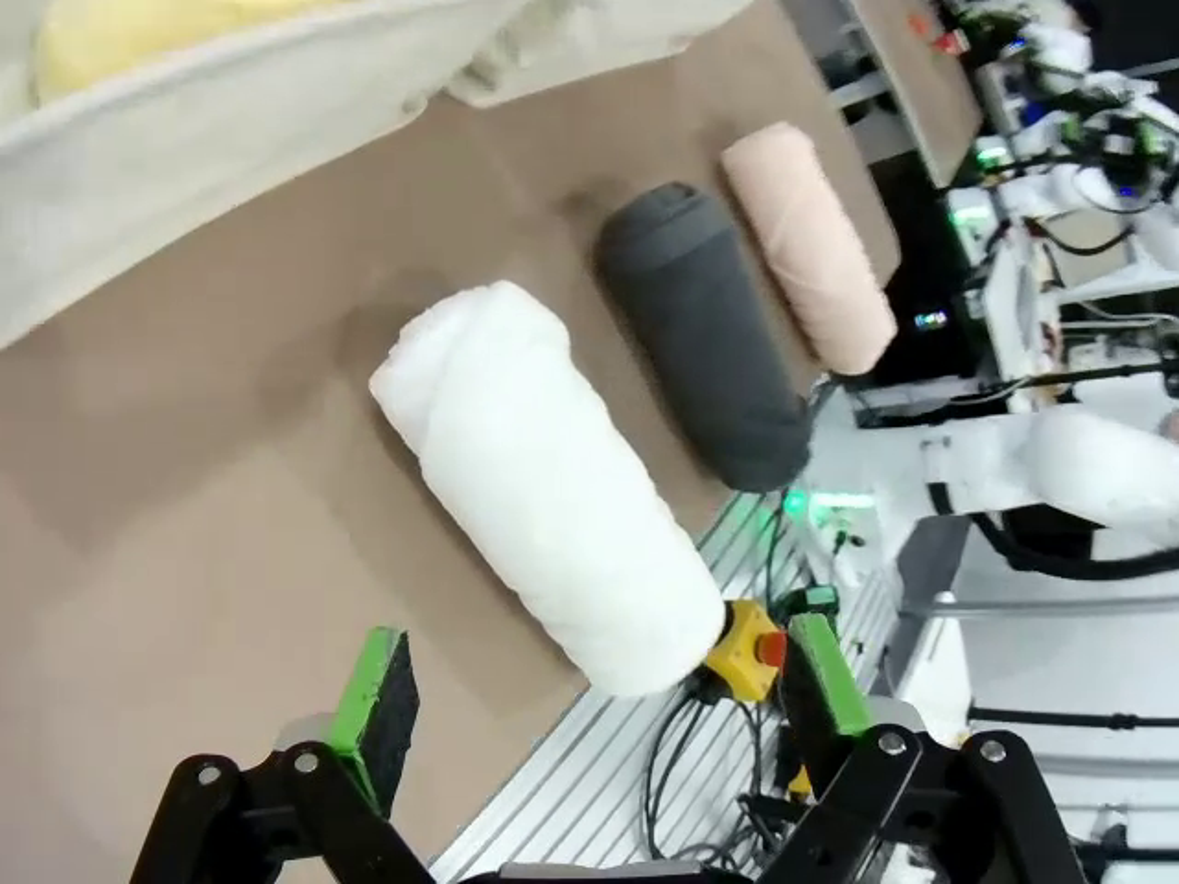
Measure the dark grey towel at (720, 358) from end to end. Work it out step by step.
Real size ~ 20.1 cm
Edges: (640, 198), (784, 485)
Apparent size = sqrt((784 - 640)**2 + (485 - 198)**2) = 321 px
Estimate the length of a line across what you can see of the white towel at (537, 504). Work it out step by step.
Real size ~ 8.2 cm
Edges: (474, 542), (631, 449)
Apparent size = sqrt((631 - 474)**2 + (542 - 449)**2) = 182 px
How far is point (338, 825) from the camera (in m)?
0.078
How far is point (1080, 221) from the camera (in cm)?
164.1
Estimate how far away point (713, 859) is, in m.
0.633
